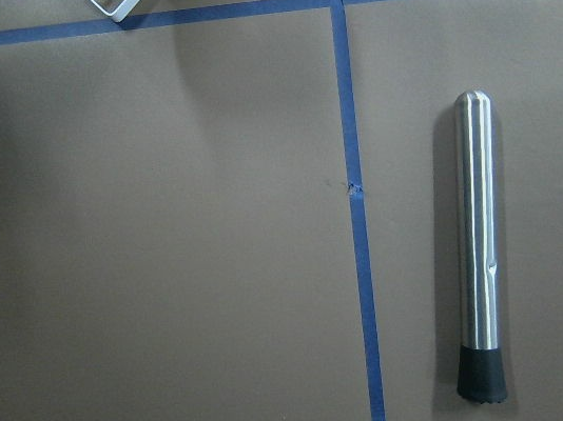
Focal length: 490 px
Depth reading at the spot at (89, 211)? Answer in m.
0.348 m
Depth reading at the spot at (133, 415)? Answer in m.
0.355 m
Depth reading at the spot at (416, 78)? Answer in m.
0.344 m
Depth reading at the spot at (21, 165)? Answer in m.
0.346 m
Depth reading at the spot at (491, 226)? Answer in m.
0.337 m
